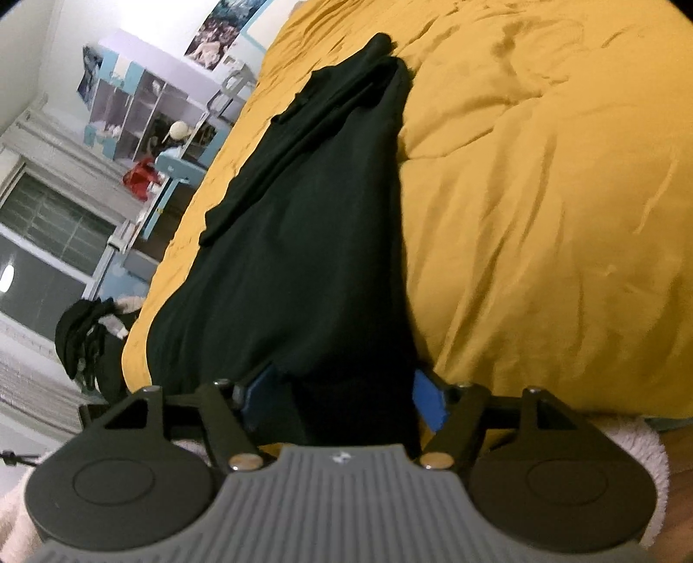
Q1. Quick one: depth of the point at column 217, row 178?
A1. Maybe 39.2 in.

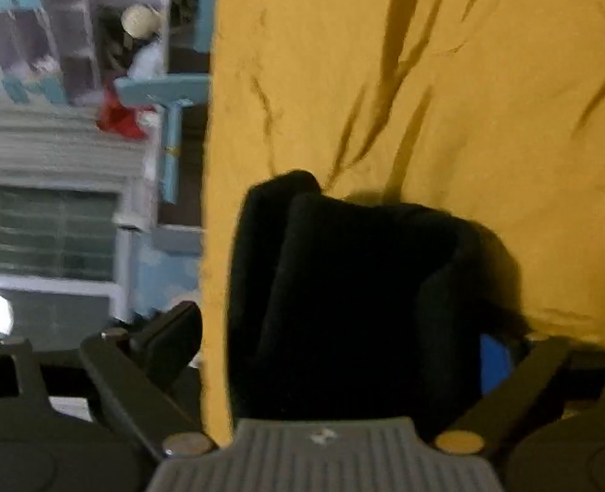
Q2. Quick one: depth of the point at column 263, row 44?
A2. Maybe 20.8 in.

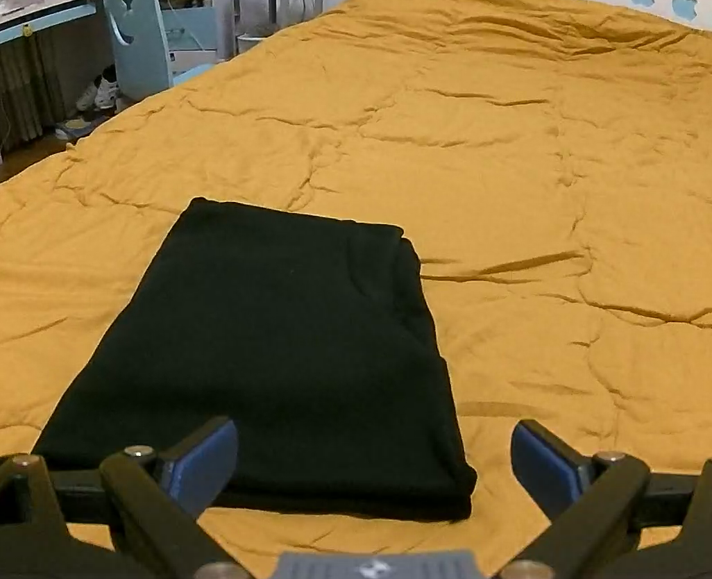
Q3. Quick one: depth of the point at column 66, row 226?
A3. Maybe 22.7 in.

